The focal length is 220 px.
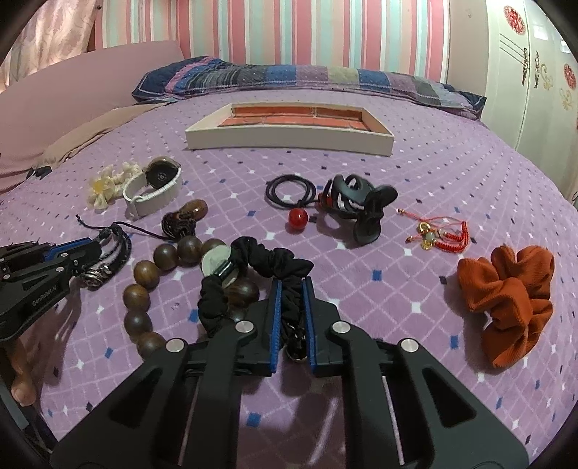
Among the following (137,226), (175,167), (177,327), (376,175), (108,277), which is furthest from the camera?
(376,175)

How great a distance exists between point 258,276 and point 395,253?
0.101 meters

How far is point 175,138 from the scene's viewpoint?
40.6 cm

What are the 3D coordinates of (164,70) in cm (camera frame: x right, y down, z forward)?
(-88.1, -113.3, 110.2)

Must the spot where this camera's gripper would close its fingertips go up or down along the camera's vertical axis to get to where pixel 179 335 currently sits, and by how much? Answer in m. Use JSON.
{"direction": "down", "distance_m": 0.026}

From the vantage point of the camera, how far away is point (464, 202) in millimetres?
210

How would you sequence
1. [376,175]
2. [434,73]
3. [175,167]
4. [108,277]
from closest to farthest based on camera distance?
[108,277] < [175,167] < [376,175] < [434,73]

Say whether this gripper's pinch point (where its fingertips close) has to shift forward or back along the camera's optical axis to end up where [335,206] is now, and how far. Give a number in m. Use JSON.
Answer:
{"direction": "forward", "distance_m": 0.049}

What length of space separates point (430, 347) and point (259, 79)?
1.263 meters

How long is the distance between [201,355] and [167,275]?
0.097 meters

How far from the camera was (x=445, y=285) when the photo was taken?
126mm

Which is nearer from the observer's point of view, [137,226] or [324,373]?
[324,373]

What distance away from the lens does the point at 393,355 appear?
0.062 meters

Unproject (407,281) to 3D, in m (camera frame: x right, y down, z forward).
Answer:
(0.081, 0.035, 0.134)

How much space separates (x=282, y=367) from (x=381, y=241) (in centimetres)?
11.6

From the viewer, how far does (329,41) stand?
1.226 m

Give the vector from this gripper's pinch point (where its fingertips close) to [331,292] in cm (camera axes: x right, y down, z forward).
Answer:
(2.6, 0.2, 0.3)

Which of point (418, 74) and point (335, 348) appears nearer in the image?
point (335, 348)

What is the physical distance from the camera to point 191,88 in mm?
1050

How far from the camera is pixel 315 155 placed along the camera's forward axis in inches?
11.67

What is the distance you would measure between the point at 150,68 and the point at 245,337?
1905mm

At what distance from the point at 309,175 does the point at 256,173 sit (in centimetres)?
6.0

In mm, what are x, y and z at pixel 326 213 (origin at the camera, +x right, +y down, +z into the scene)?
(33, -14, 191)

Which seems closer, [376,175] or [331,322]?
[331,322]

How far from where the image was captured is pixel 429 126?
1.663 feet

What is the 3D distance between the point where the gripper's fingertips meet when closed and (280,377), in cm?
5.2

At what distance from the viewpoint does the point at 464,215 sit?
7.45 inches
